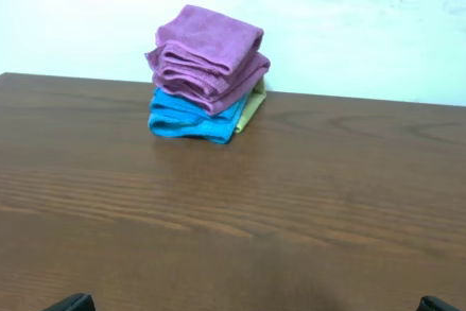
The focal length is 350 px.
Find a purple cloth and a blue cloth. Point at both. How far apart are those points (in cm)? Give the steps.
Purple cloth: at (208, 64), depth ≈ 40.4 cm
Blue cloth: at (179, 120), depth ≈ 45.2 cm
Difference in the image plane ≈ 7.1 cm
Depth difference = 45.2 - 40.4 = 4.8 cm
Distance = √(difference in the image plane² + depth difference²) = √(7.1² + 4.8²) = 8.6 cm
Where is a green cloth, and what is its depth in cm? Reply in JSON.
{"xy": [247, 111], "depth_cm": 51.2}
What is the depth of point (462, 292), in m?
0.286
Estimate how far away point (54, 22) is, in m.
0.592
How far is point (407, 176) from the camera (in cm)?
41.4
